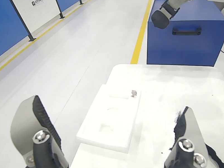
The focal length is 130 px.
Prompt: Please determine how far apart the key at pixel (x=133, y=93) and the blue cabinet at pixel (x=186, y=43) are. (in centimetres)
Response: around 43.5 centimetres

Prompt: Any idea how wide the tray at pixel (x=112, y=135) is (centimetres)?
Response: around 20.4 centimetres

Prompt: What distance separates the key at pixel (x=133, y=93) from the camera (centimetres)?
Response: around 61.6 centimetres

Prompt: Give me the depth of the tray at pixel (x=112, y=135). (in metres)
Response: around 0.489 metres

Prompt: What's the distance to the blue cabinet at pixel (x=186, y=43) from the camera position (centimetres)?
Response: around 72.2 centimetres

